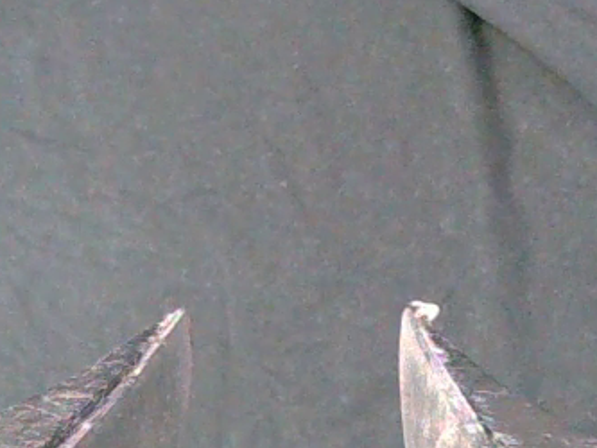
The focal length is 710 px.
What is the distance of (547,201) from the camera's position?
250 mm

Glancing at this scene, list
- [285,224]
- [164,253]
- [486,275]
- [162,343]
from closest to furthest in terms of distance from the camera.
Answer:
[162,343] < [486,275] < [285,224] < [164,253]

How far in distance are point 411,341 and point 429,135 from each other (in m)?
0.155

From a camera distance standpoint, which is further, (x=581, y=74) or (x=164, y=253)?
(x=164, y=253)

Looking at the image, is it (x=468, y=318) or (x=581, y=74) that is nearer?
(x=581, y=74)

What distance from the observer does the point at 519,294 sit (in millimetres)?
251

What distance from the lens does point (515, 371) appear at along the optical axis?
0.817ft

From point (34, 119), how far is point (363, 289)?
198mm

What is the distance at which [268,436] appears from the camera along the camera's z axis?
291 millimetres

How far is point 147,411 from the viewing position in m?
0.112

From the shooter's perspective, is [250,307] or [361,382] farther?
[250,307]

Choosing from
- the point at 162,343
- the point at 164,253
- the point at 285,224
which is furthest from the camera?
the point at 164,253

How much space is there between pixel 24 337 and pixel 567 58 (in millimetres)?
281

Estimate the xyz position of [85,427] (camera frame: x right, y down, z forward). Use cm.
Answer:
(-2.7, 2.5, 8.8)

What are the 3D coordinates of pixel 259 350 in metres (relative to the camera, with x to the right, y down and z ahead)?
(-0.016, 0.053, 0.297)

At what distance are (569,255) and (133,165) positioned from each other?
0.198m

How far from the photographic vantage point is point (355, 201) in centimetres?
28.3

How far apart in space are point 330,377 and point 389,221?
6.7 centimetres

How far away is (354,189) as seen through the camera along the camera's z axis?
28.4cm

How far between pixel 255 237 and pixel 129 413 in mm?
201

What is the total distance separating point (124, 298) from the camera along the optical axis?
1.081 ft

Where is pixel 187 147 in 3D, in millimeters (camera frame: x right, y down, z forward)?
(-50, -34, 321)

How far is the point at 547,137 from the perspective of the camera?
252 mm
